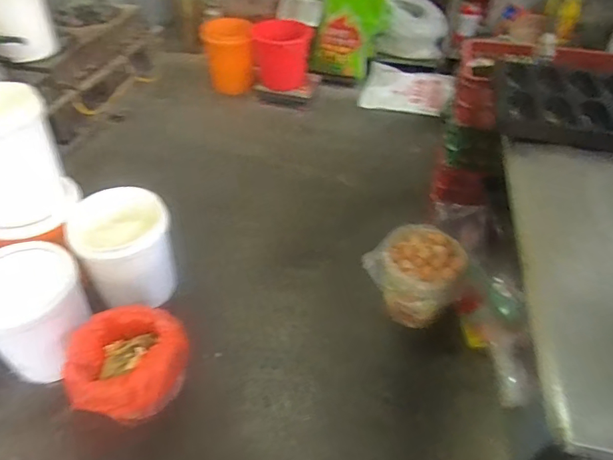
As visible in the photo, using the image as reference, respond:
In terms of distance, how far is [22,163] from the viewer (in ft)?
4.677

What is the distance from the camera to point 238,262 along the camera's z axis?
1845 mm

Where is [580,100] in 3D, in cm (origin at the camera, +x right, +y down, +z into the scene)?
(71.6, -33.8, 120.5)

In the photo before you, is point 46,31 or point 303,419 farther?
point 46,31

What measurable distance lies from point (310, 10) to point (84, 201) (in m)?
1.700

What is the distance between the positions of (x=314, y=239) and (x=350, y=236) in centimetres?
18.3

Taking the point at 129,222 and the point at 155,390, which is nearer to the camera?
the point at 155,390

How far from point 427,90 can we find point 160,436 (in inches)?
88.11

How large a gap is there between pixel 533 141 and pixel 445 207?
17.66 inches

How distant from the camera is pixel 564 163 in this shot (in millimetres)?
1218

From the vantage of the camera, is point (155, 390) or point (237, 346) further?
point (237, 346)

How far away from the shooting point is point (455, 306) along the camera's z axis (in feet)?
5.097

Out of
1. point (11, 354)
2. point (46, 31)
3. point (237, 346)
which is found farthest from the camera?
point (46, 31)

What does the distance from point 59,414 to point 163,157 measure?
55.11 inches

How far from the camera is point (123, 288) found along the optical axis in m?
1.665

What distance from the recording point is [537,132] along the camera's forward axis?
1251 millimetres

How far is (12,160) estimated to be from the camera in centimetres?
140.4

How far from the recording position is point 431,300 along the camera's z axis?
1480mm

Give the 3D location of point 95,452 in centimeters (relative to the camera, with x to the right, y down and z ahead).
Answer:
(-59.6, 62.7, 130.2)

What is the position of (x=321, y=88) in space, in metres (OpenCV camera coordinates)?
(0.089, -0.843, 2.740)

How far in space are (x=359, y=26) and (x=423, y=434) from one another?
2050 mm

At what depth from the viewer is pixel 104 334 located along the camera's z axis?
52.43 inches

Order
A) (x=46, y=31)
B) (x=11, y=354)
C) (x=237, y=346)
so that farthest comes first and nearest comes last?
(x=46, y=31)
(x=237, y=346)
(x=11, y=354)
